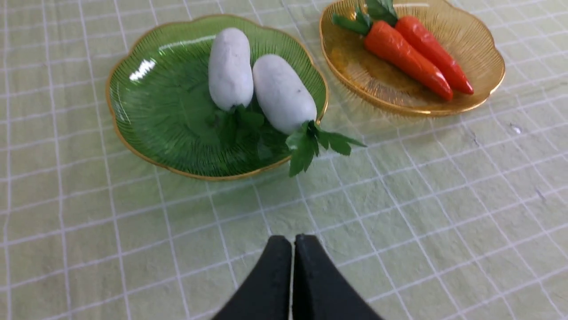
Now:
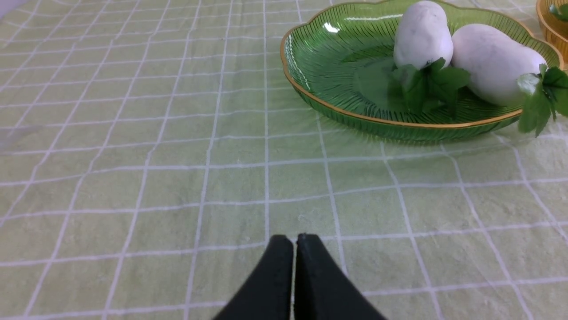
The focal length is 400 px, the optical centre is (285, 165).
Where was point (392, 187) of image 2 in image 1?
[214, 224]
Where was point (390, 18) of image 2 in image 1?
[206, 40]
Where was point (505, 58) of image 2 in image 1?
[286, 107]
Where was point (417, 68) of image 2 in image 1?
[226, 111]
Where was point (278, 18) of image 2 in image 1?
[98, 28]
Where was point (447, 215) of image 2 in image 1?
[252, 239]
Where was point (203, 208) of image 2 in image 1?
[67, 273]
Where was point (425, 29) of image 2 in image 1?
[228, 75]
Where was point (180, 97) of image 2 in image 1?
[17, 150]
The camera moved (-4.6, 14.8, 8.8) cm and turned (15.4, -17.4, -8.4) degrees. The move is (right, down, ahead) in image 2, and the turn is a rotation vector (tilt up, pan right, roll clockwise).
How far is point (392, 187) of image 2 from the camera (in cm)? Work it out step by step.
Match in image 1: (214, 224)
Lens distortion: small
With the camera's turn undone = (214, 224) rotated by (-15.4, 17.4, 8.4) degrees = (319, 337)
Disparity in y = 337 - 187 = 150 px
Pixels from centre = 337 - 165 = 172 px
Depth = (focal length * move down - pixels from centre * move ahead) / disparity = (400 * 14.8 - 172 * 8.8) / 150 = (5920 - 1513.6) / 150 = 4406.4 / 150 = 29.4 cm
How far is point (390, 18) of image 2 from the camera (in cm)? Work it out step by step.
Match in image 1: (206, 40)
Lens distortion: small
With the camera's turn undone = (206, 40) rotated by (-15.4, 17.4, 8.4) degrees = (340, 151)
Disparity in y = 151 - 18 = 133 px
Pixels from centre = 151 - 165 = -14 px
Depth = (focal length * move down - pixels from centre * move ahead) / disparity = (400 * 14.8 - (-14) * 8.8) / 133 = (5920 - (-123.2)) / 133 = 6043.2 / 133 = 45.4 cm
